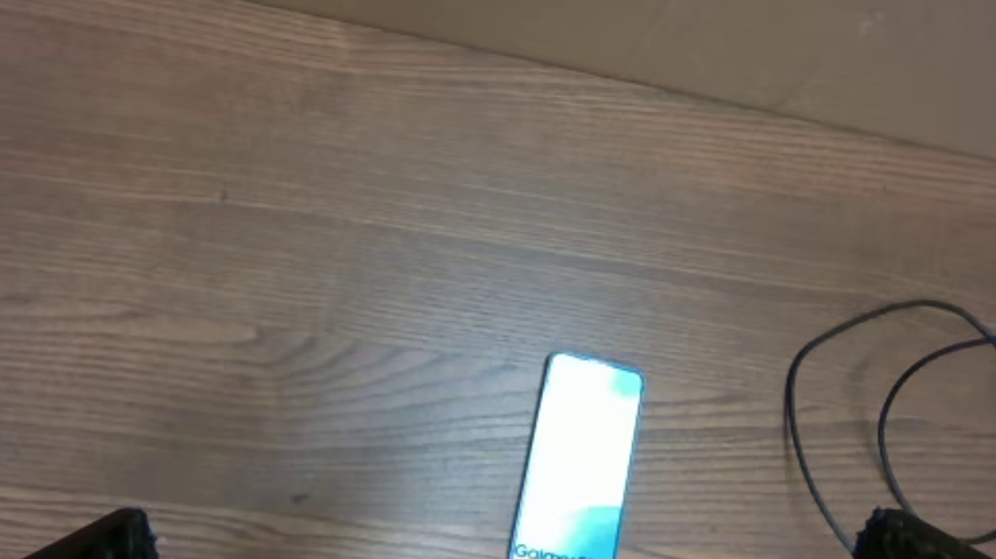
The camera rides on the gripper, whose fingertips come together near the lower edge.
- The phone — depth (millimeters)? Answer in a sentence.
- The phone sits about 491 millimeters away.
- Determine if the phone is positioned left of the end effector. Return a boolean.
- False
